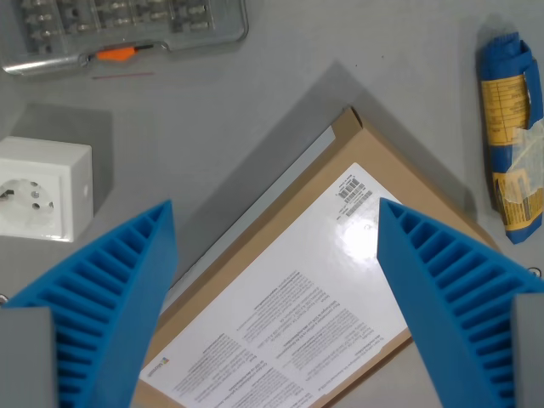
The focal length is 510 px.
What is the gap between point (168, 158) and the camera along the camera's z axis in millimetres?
404

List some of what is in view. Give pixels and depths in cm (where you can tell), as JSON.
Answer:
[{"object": "grey table", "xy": [212, 120], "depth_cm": 39.2}, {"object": "white printed label", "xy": [289, 323], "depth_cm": 39.7}, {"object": "flat cardboard package", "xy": [297, 280], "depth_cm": 38.1}, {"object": "white socket", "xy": [42, 189], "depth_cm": 37.7}, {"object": "clear plastic bit case", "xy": [127, 30]}]

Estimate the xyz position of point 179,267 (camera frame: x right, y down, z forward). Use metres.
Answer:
(-0.082, 0.050, 0.444)

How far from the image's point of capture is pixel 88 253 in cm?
11.4

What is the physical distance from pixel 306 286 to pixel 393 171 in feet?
0.35

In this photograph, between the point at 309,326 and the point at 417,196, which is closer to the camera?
the point at 417,196

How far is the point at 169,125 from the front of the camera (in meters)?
0.39

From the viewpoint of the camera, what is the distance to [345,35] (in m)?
0.37

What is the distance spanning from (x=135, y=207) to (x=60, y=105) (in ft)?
0.31

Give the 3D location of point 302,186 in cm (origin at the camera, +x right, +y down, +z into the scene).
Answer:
(1.9, -1.6, 35.5)

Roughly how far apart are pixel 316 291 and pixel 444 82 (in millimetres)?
182

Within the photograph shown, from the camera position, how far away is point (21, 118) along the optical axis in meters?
0.39

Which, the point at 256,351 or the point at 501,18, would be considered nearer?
the point at 501,18

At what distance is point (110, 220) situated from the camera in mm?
426

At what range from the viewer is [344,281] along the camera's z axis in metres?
0.38

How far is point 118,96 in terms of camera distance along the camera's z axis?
0.38 m

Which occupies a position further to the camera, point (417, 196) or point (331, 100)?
point (331, 100)
